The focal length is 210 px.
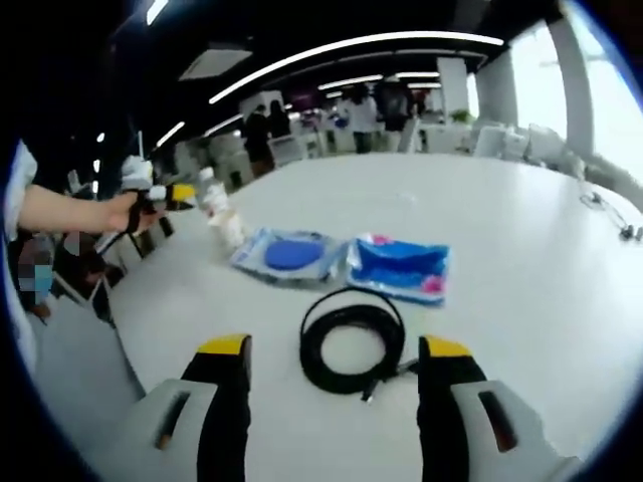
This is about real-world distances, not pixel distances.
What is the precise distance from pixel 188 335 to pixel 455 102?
5902mm

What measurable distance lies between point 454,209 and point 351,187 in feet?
1.017

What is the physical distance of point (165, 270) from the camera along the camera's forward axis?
40.5cm

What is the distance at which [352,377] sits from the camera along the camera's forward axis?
162 mm

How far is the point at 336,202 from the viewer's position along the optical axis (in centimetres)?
52.8

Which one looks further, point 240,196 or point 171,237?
point 240,196

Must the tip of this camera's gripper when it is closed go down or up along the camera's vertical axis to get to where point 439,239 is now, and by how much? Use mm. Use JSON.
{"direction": "up", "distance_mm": 64}

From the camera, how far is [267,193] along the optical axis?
2.379 feet

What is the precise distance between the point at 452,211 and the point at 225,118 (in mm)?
5318

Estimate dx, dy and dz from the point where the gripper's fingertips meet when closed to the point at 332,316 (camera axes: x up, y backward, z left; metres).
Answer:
(-0.026, -0.103, 0.010)

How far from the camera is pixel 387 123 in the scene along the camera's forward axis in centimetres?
230.2

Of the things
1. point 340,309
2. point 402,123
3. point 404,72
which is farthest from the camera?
point 404,72

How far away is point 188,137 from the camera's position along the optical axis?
3751 mm

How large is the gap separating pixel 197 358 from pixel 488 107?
585.4 centimetres

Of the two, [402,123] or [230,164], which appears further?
[230,164]

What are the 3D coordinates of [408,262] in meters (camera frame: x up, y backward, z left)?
(-0.023, -0.258, -0.098)

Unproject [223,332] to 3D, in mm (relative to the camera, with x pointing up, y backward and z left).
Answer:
(-116, -238, 142)

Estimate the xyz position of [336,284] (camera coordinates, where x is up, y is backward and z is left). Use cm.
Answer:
(-5.4, -28.3, -0.6)

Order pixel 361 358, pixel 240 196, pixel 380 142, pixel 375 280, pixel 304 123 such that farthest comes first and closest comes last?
pixel 304 123 → pixel 380 142 → pixel 240 196 → pixel 375 280 → pixel 361 358

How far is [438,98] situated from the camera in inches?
153.13

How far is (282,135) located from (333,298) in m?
3.348

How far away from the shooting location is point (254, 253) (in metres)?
0.376

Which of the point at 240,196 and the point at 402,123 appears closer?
the point at 240,196

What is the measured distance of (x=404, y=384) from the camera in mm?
153

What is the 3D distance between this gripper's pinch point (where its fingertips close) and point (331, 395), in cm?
8.8

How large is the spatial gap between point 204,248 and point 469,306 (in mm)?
543

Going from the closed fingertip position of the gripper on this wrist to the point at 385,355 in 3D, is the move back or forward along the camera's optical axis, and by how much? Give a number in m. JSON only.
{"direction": "forward", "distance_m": 0.043}
